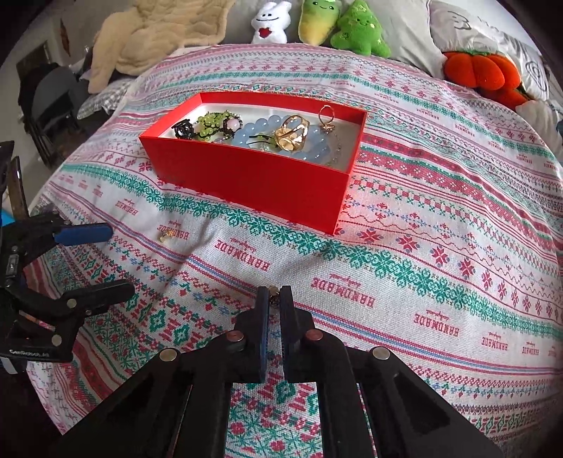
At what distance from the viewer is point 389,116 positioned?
0.735 ft

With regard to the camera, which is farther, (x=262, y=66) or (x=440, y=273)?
(x=262, y=66)

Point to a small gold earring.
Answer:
(274, 295)

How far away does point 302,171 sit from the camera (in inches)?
4.60

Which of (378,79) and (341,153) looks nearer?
(341,153)

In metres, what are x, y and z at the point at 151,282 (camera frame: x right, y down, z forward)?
(-0.093, 0.033, 0.141)

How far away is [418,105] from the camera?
0.781ft

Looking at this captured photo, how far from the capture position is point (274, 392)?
0.093m

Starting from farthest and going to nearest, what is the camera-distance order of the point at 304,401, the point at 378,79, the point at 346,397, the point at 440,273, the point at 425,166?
1. the point at 378,79
2. the point at 425,166
3. the point at 440,273
4. the point at 304,401
5. the point at 346,397

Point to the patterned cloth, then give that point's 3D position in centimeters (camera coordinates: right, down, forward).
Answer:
(422, 246), at (10.3, 0.6, 12.7)

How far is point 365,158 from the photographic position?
0.192m

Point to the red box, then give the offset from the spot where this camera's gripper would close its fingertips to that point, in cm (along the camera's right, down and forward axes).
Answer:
(246,176), offset (-2.1, -7.8, 1.1)

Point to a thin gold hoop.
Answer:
(327, 116)

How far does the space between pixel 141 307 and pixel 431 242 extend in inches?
8.50

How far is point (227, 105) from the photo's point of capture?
19.0 cm

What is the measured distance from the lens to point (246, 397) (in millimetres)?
90

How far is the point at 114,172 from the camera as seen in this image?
0.193 metres

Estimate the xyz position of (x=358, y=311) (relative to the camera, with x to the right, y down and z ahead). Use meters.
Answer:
(0.049, 0.044, 0.116)

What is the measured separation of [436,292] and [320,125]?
0.155m

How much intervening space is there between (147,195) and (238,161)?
11.4 centimetres

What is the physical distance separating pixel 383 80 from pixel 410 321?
14.52 inches

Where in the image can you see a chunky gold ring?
[292, 132]
